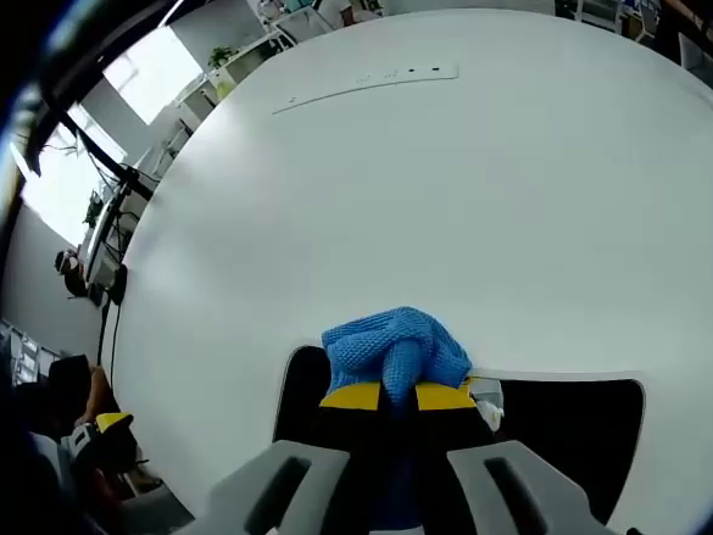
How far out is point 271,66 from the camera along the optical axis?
636 millimetres

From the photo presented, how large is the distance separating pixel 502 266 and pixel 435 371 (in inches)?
3.18

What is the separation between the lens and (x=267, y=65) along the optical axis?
68.1 centimetres

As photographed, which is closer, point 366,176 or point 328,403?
point 328,403

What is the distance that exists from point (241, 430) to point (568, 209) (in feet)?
0.988

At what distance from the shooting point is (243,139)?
1.206 feet

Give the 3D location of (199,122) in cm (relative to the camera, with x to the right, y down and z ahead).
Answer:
(-274.3, -241.1, 322.3)

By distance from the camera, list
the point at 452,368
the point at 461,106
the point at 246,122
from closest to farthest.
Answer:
1. the point at 452,368
2. the point at 461,106
3. the point at 246,122

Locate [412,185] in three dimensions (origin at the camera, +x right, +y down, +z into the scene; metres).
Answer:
(0.043, -0.064, 0.191)

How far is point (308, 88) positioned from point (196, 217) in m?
0.286

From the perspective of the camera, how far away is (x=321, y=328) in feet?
0.558

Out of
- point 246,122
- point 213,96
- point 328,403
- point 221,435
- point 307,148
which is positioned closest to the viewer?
point 328,403

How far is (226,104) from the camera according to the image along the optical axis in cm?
60.0

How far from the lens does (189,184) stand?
15.42 inches

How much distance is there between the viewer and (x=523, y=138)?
0.170m

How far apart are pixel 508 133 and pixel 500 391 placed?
0.210 metres

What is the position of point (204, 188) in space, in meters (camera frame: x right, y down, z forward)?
(-0.249, -0.125, 0.347)

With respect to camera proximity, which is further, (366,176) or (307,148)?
(307,148)

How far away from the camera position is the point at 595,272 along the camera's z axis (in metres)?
0.110

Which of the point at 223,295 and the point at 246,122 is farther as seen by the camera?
the point at 246,122

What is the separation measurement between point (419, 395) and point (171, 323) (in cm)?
29.9

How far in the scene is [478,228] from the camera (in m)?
0.156

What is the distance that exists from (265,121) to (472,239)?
392 millimetres
